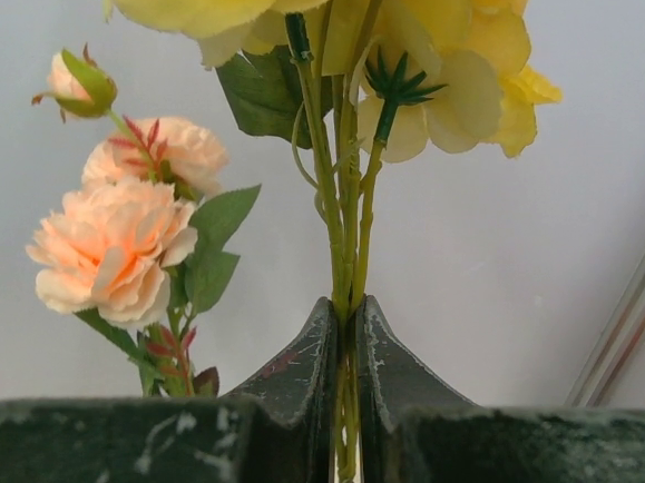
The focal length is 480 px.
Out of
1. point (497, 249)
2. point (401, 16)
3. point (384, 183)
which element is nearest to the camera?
point (401, 16)

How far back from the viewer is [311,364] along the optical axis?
0.092 metres

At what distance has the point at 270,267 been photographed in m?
0.474

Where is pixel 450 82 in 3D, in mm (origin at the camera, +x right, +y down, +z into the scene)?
(31, -38, 113)

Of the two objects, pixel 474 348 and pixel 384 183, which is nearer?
pixel 384 183

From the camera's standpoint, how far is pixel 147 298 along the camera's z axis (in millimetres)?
209

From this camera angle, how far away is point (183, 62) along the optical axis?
14.66 inches

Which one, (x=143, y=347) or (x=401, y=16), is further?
(x=143, y=347)

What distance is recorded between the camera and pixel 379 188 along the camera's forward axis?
16.83 inches

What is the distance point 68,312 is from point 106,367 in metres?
0.353

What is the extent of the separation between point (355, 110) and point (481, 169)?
1.104 feet

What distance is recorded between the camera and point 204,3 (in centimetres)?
8.1

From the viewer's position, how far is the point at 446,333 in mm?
521

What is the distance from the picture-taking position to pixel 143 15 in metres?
0.079

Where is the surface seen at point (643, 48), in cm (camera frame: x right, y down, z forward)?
(26.5, -16.0, 37.3)

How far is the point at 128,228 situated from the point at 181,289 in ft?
0.132

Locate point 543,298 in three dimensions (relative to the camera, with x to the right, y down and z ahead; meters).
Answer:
(0.239, 0.062, 0.503)

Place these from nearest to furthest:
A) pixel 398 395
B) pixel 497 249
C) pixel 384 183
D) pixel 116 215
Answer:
1. pixel 398 395
2. pixel 116 215
3. pixel 384 183
4. pixel 497 249

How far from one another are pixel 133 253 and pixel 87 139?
0.765ft

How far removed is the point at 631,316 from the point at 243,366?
1.397 feet

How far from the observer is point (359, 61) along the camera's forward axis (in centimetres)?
10.9

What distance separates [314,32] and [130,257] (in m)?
0.139
